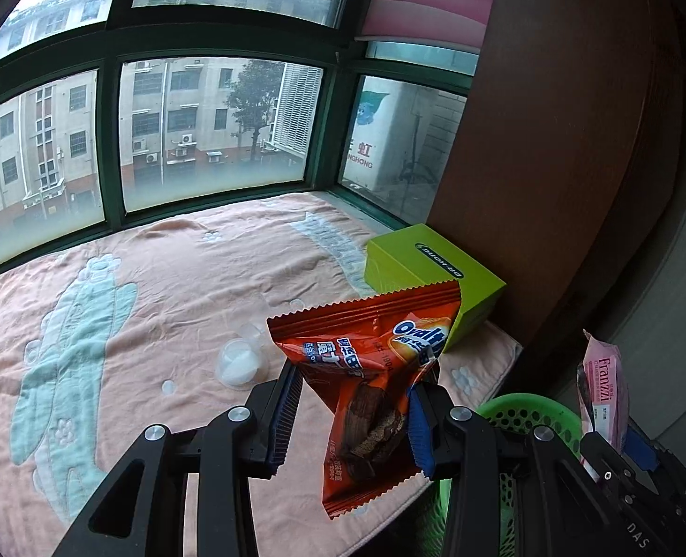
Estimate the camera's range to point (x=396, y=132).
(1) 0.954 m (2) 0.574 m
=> (1) 0.954 m
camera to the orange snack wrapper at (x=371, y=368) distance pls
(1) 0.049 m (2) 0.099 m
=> (2) 0.099 m
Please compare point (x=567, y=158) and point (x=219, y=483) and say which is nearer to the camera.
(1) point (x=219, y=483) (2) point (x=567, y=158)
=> (1) point (x=219, y=483)
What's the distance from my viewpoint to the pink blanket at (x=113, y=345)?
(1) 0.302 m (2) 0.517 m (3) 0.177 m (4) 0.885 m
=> (1) 0.302 m
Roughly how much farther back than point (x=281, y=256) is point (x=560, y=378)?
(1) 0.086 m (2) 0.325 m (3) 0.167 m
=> (1) 0.086 m
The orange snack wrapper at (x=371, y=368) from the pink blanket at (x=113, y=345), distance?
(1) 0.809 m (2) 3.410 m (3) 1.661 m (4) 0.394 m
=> (4) 0.394 m
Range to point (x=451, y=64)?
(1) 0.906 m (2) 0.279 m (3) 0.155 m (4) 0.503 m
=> (4) 0.503 m
